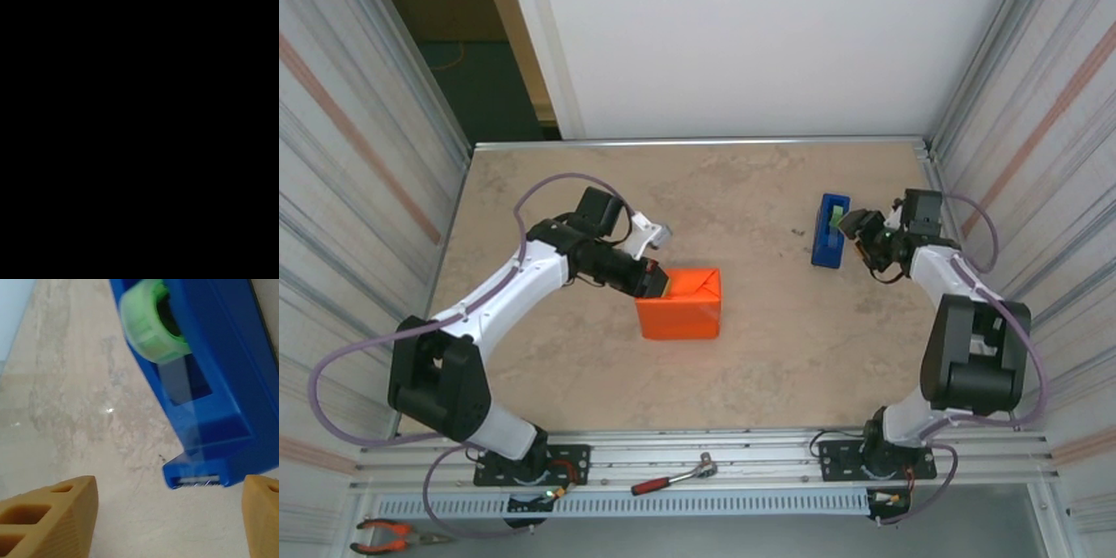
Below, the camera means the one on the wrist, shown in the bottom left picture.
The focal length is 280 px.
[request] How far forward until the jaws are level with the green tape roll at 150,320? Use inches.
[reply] 2.5in
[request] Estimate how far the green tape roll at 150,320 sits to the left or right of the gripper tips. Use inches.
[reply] Left by 0.4in
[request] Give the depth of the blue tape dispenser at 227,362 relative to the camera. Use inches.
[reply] 5.3in
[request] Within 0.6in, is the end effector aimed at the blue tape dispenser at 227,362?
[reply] Nope
